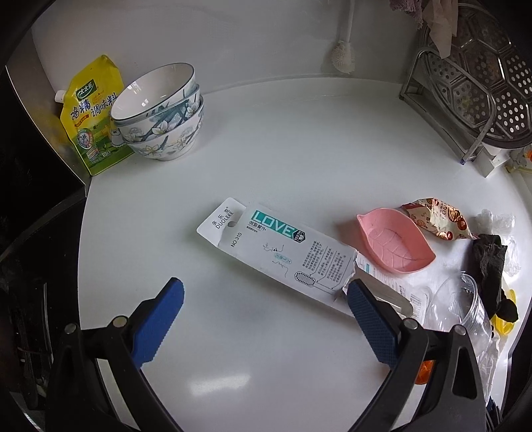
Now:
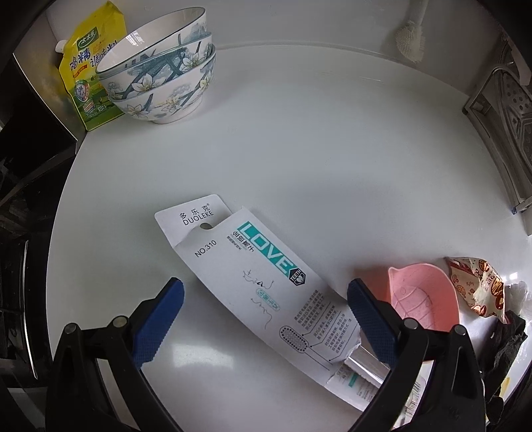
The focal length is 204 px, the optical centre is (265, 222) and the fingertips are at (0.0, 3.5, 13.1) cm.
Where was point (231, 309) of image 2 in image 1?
[262, 271]
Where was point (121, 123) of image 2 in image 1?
[126, 165]
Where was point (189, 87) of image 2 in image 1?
[192, 128]
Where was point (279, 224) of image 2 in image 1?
[278, 205]
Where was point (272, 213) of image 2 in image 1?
[271, 200]
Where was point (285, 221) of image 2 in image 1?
[281, 203]
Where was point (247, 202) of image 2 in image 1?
[252, 197]
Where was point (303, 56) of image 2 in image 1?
[265, 91]
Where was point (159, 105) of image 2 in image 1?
[171, 144]
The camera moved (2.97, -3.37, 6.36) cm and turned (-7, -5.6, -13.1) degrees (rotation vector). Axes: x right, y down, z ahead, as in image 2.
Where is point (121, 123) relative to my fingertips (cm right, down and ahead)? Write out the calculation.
In image 1: (126, 165)
Lens distortion: too large to triangulate
Depth ≈ 19.4 cm
Right of the camera ≈ -19.0 cm
Down from the camera ≈ -13.0 cm
From the fingertips = (right, down, depth) - fingertips = (-19.0, -13.0, 19.4) - (0.0, 3.5, 13.1) = (-19.0, -16.5, 6.3) cm
Between the fingers? no
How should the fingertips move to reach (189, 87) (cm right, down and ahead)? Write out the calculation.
In image 1: (192, 128)
Lens distortion: too large to triangulate
Depth ≈ 14.0 cm
Right of the camera ≈ -6.7 cm
Down from the camera ≈ -11.8 cm
From the fingertips = (right, down, depth) - fingertips = (-6.7, -11.8, 14.0) - (0.0, 3.5, 13.1) = (-6.7, -15.3, 0.9) cm
Between the fingers? no
